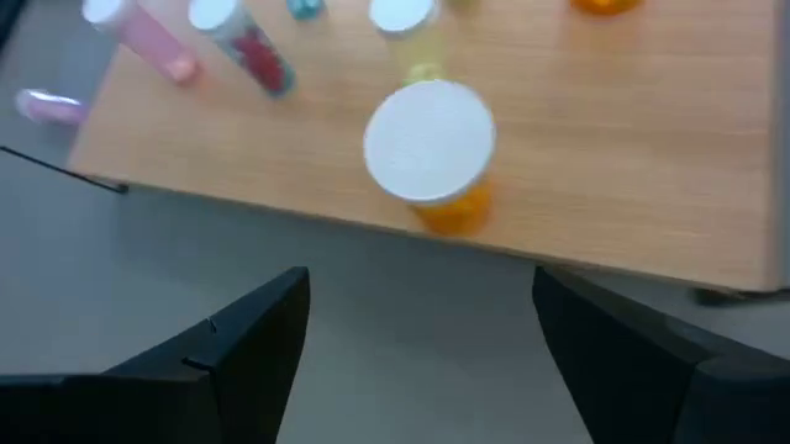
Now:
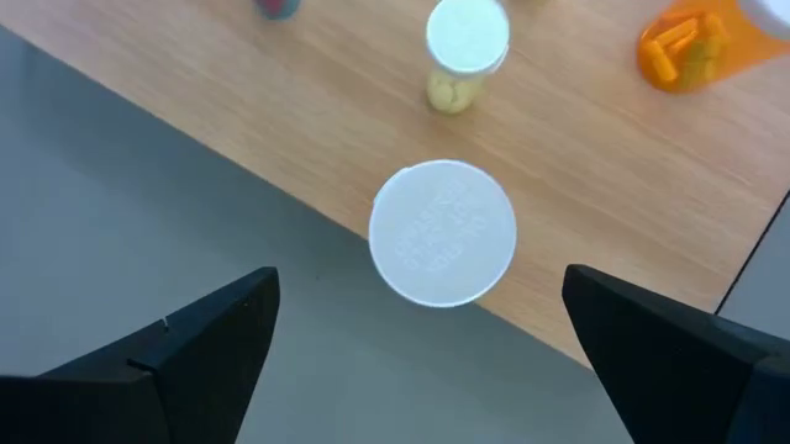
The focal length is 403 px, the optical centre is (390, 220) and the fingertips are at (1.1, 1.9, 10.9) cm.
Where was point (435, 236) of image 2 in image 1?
[421, 141]
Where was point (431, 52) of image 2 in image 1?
[377, 26]
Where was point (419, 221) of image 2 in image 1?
[405, 136]
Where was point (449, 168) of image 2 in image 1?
[417, 87]
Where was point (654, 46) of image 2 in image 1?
out of view
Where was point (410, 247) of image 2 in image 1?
[402, 157]
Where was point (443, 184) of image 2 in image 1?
[418, 102]
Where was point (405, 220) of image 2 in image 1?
[394, 140]
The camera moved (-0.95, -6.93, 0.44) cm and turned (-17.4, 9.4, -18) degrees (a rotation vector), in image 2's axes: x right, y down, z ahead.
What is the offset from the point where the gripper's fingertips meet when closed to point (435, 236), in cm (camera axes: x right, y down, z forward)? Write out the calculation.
In image 1: (421, 141)
Lens distortion: small
Corrected for the turn = (421, 141) rotated by (17.4, -9.4, 18) degrees = (401, 9)
Disparity in y = 9 - 236 = -227 px
Pixels from centre = 9 - 220 = -211 px
Depth = (focal length * move down - pixels from centre * move ahead) / disparity = (403 * (-6.93) - (-211) * 0.44) / (-227) = (-2792.79 - (-92.84)) / (-227) = -2699.95 / (-227) = 11.9 cm
Right of the camera = (x - centre x) * depth / focal length = (435 - 390) * 11.9 / 403 = 1.3 cm
Down from the camera = (y - centre y) * depth / focal length = (236 - 220) * 11.9 / 403 = 0.5 cm
Offset = (right, down, depth) - fingertips = (1.3, 0.5, 11.9) - (1.1, 1.9, 10.9) = (0.2, -1.4, 1.0) cm
Would the fingertips close on that exact spot? maybe
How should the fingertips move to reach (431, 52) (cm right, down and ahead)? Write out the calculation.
In image 1: (377, 26)
Lens distortion: small
Corrected for the turn = (377, 26) rotated by (17.4, -9.4, 18) degrees = (398, -162)
Disparity in y = -162 - 52 = -214 px
Pixels from centre = -162 - 220 = -382 px
Depth = (focal length * move down - pixels from centre * move ahead) / disparity = (403 * (-6.93) - (-382) * 0.44) / (-214) = (-2792.79 - (-168.08)) / (-214) = -2624.71 / (-214) = 12.3 cm
Right of the camera = (x - centre x) * depth / focal length = (431 - 390) * 12.3 / 403 = 1.3 cm
Down from the camera = (y - centre y) * depth / focal length = (52 - 220) * 12.3 / 403 = -5.1 cm
Offset = (right, down, depth) - fingertips = (1.3, -5.1, 12.3) - (1.1, 1.9, 10.9) = (0.2, -7.0, 1.4) cm
Would the fingertips close on that exact spot? no
